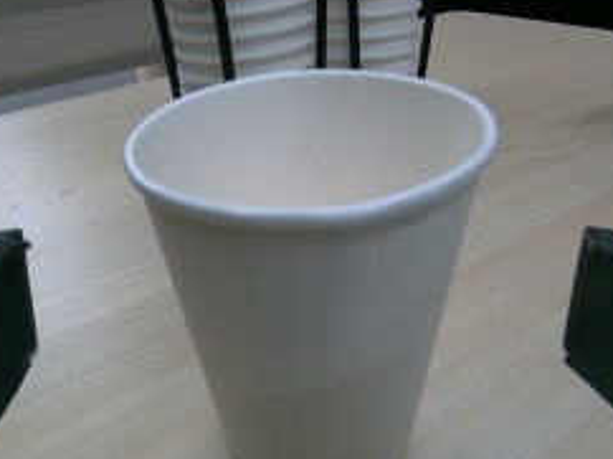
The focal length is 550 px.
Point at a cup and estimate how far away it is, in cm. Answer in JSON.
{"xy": [305, 173], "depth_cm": 17.6}
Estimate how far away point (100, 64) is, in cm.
150.7
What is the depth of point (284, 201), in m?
0.18
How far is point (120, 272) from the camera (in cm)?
27.1
